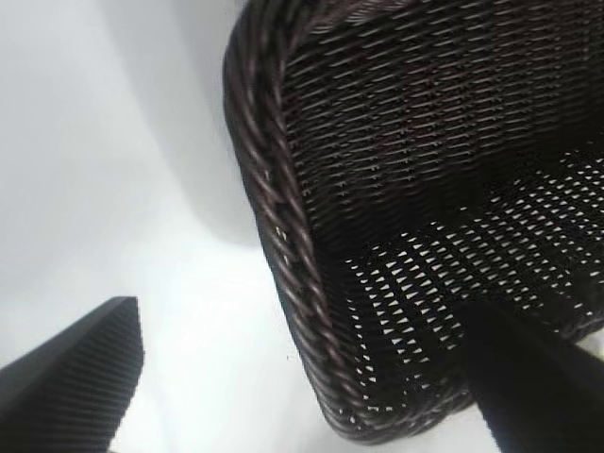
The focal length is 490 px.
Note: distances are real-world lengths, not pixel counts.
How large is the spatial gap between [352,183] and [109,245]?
135 millimetres

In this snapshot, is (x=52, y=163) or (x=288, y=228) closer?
(x=288, y=228)

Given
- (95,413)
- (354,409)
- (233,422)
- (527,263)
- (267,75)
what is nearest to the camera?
(95,413)

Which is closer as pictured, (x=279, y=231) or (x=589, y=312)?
(x=279, y=231)

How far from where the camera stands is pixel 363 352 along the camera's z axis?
0.797 ft

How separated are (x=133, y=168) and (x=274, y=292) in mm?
112

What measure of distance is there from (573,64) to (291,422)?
303mm

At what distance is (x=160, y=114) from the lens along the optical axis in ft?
0.784

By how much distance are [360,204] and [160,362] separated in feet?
0.494

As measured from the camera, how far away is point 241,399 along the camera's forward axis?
32.3cm

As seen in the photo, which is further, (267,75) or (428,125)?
(428,125)

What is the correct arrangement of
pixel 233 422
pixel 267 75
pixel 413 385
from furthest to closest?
pixel 233 422 → pixel 413 385 → pixel 267 75

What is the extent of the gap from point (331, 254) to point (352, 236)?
0.017m

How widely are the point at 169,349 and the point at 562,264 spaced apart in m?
0.230

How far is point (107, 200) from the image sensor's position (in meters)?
0.242

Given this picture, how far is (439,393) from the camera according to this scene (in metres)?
0.227

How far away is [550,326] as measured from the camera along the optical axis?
245 mm

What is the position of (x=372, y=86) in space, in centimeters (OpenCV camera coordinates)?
(3.5, -7.0, 26.8)

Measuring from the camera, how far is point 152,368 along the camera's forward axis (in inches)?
11.35

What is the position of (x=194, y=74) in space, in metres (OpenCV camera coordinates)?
(-0.055, -0.068, 0.239)

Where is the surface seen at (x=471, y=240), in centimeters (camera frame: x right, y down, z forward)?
(10.0, 1.6, 29.9)

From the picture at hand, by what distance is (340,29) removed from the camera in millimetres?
250

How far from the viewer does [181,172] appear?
0.252 m
